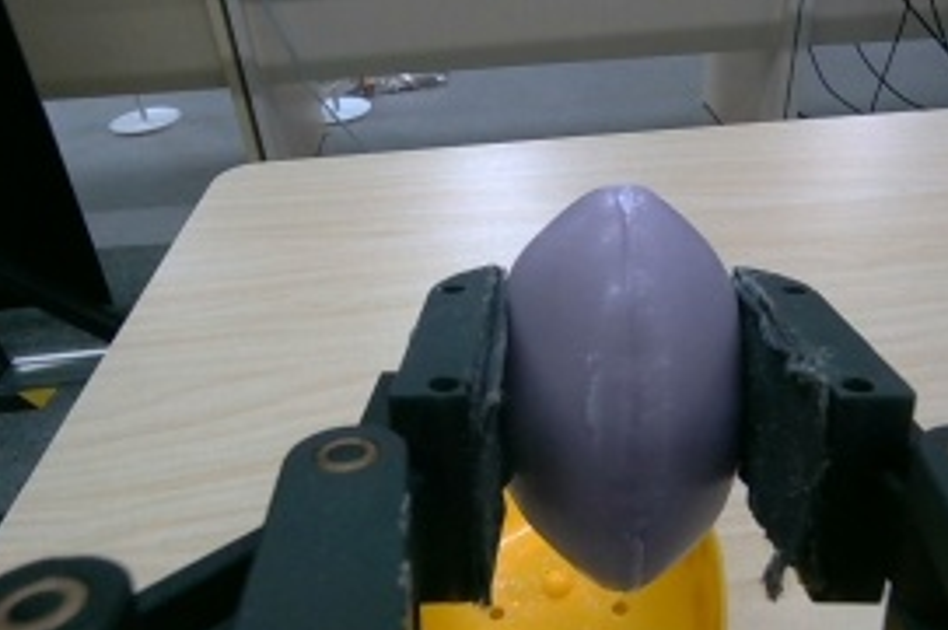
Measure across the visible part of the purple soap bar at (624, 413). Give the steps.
Actual size ≈ 4.8 cm
Opposite edges: (624, 187), (624, 589)
Size in pixels = 589 - 187 = 402 px
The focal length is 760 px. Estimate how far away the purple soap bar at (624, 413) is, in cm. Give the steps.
Depth = focal length × actual size / size in pixels = 760 × 4.8 / 402 = 9.1 cm
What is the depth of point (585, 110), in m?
2.799
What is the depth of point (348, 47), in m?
1.901
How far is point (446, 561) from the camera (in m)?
0.077
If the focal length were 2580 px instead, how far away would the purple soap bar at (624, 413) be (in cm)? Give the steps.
Depth = focal length × actual size / size in pixels = 2580 × 4.8 / 402 = 30.8 cm
